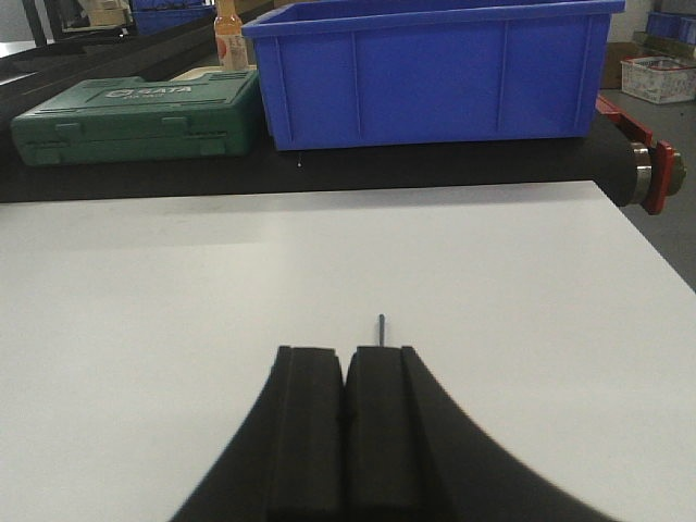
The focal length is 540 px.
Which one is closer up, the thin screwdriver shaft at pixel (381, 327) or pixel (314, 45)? The thin screwdriver shaft at pixel (381, 327).
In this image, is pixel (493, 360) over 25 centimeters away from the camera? Yes.
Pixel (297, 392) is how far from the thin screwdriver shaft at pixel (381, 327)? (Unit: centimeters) 37.3 centimeters.
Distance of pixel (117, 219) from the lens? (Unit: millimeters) 715 millimeters.
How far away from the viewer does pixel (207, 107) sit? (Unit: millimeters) 765 millimeters.
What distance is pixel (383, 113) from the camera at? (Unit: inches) 29.4 inches.
